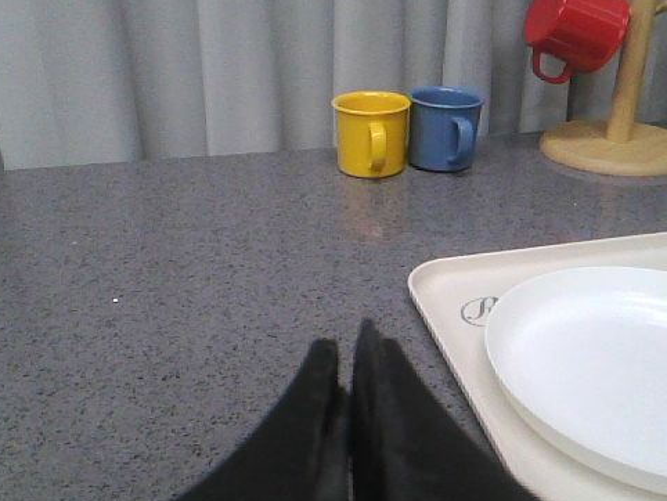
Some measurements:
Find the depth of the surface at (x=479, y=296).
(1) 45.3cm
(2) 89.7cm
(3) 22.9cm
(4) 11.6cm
(1)
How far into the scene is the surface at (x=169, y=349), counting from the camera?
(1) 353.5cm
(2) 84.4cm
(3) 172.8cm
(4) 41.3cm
(4)
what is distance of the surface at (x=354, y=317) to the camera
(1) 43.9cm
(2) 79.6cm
(1)
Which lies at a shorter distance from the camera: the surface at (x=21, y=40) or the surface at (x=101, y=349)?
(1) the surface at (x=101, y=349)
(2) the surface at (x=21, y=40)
(1)
